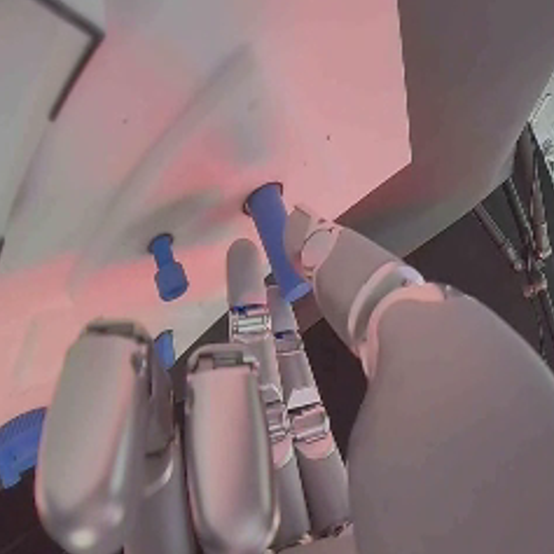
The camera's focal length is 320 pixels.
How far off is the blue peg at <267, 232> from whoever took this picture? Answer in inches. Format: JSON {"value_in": 5.6}
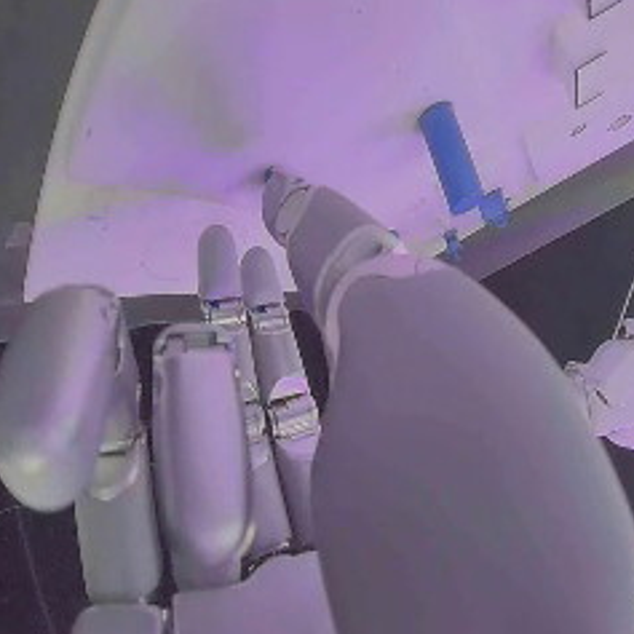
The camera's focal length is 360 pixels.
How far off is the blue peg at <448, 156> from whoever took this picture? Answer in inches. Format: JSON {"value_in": 5.4}
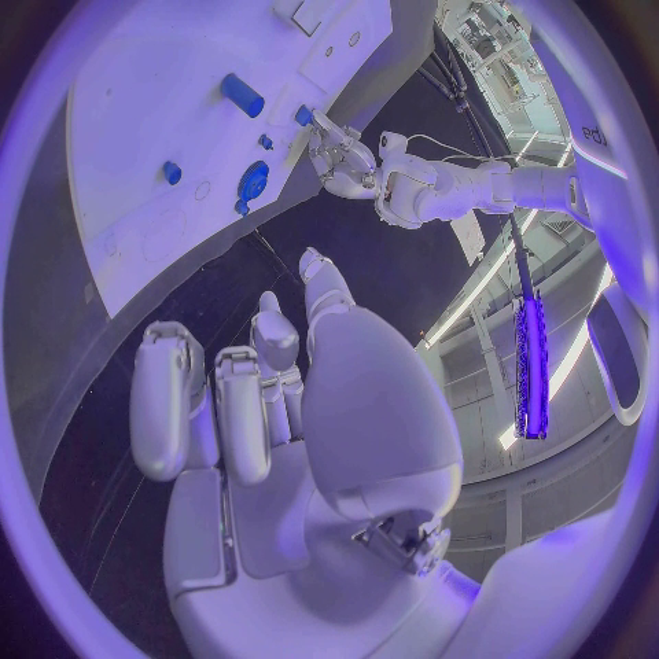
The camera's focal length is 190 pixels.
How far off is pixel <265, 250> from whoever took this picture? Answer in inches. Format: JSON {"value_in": 45.2}
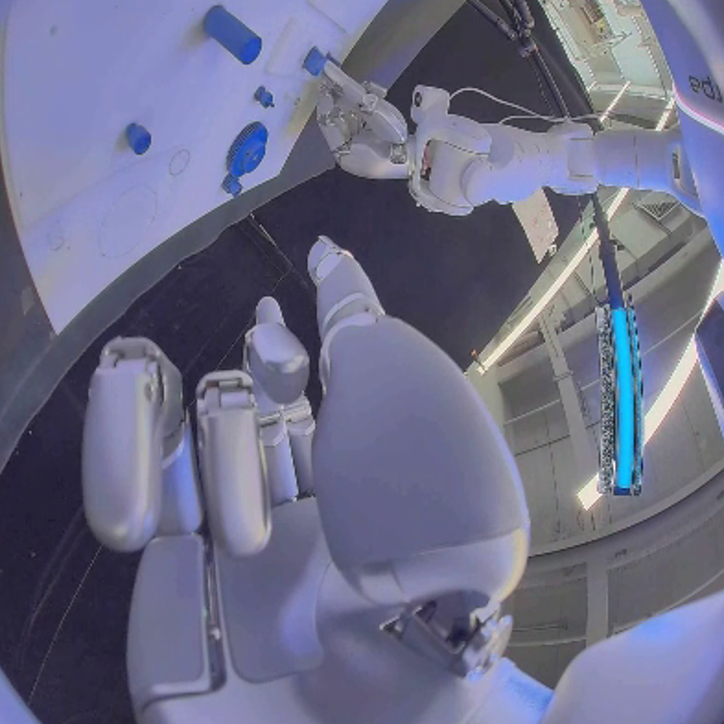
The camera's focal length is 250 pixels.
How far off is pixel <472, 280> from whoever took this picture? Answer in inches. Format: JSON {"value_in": 43.6}
